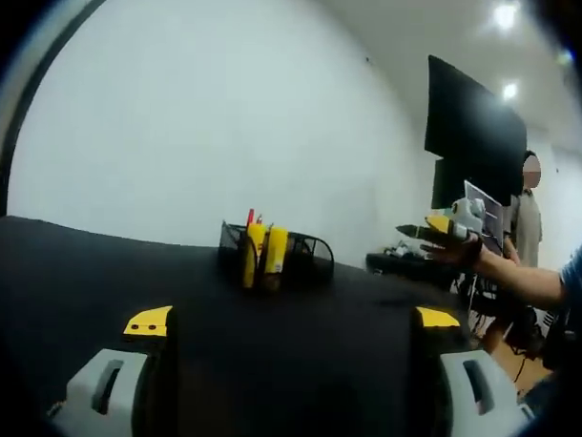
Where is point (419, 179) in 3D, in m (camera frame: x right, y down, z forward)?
(1.500, -0.457, 1.993)

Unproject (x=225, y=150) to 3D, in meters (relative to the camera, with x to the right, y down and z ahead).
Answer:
(-0.212, -0.222, 0.608)

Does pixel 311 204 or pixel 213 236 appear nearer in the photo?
pixel 213 236

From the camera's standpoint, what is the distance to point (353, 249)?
1.18 metres

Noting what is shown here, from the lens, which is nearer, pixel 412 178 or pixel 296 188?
pixel 296 188

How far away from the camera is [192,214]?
0.56 metres

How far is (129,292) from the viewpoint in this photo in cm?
17.9

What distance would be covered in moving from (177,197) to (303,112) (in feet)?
2.06

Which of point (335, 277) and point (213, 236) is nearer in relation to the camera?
point (335, 277)

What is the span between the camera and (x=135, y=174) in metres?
0.43

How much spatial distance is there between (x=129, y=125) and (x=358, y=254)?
1311mm

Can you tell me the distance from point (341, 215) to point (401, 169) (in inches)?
39.44

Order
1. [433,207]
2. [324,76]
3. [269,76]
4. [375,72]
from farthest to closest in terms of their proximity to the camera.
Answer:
[375,72], [433,207], [324,76], [269,76]

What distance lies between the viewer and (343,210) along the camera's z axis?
106.3cm

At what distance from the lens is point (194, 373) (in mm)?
102

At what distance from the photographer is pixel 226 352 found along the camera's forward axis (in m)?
0.14

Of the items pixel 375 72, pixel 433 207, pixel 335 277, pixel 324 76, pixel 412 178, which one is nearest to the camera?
pixel 335 277

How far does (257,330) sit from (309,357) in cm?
6.5

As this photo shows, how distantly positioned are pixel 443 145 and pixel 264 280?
0.62 meters

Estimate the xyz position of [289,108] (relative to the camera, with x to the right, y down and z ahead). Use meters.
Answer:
(-0.006, -0.460, 0.756)

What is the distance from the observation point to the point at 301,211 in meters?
0.86

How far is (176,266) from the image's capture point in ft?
1.11

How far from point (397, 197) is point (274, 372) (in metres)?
1.75
